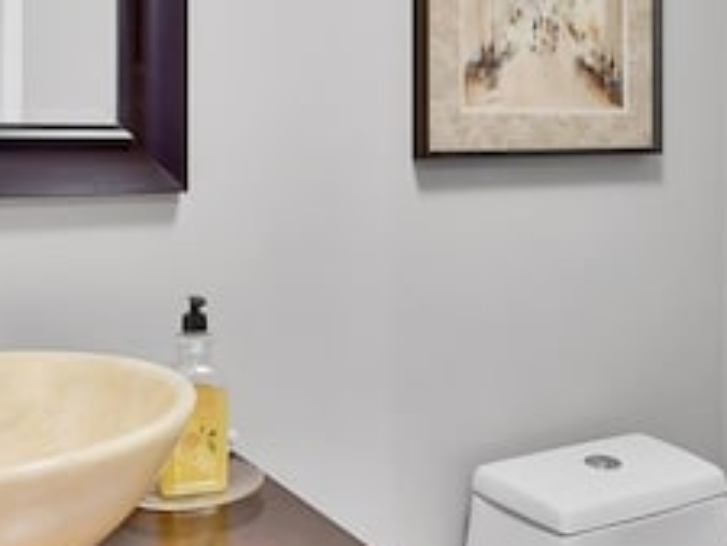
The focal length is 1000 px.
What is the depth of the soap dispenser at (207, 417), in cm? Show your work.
Endpoints: (203, 296), (175, 501)
Actual span ≈ 22.3 cm
Span in pixels = sqrt((203 - 175)^2 + (501 - 296)^2) = 207 px
Depth = focal length * actual span / span in pixels = 1000 * 22.3 / 207 = 107.7 cm
